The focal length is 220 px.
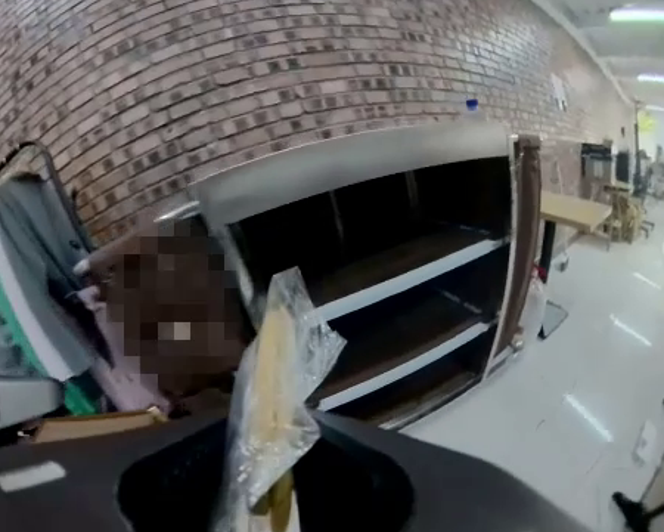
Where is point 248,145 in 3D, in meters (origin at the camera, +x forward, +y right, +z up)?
(0.724, -0.277, 0.441)

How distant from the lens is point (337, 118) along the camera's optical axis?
2.693ft

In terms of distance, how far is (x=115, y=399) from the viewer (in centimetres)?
43.7

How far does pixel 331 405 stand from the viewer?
1.880 ft

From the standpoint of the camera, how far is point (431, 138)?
40.1cm

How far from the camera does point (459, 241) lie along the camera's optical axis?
2.090 ft

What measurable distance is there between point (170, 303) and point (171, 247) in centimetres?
11.0

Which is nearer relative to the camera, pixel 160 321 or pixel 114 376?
pixel 160 321

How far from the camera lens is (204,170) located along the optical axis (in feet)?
2.25

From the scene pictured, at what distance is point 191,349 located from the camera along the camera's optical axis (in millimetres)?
353

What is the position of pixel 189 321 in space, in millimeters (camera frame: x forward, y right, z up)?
(350, -263, -100)

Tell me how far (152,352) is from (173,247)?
0.809 feet

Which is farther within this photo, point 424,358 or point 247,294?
point 424,358

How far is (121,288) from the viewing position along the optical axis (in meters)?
0.28

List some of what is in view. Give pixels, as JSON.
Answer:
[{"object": "brick wall", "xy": [247, 55]}, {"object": "slipper", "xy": [275, 380]}]

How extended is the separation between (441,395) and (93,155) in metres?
1.64

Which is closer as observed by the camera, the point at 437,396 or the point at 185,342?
the point at 185,342

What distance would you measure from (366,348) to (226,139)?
87.0 cm
